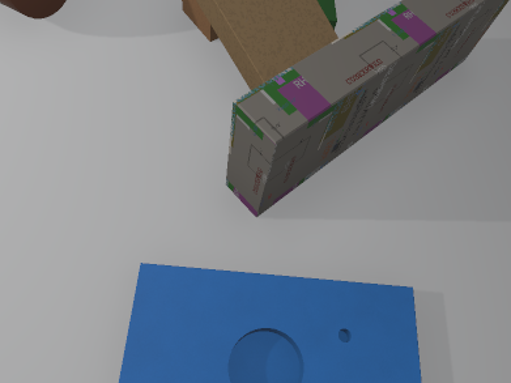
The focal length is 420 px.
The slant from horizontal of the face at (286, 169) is 90°.
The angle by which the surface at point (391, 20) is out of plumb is 90°.
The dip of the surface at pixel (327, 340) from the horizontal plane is 0°.
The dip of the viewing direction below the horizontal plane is 61°.
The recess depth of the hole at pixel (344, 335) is 0.7cm.
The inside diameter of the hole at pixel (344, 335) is 0.8cm.
